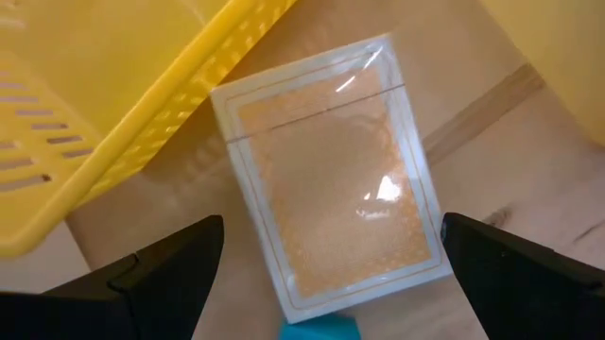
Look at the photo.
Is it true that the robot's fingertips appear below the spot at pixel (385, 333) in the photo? No
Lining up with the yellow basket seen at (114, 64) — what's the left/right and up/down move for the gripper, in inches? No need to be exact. Left: 3 in, up: 2 in
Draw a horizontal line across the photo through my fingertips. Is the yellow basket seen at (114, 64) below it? No
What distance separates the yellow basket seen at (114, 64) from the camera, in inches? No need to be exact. 5 in
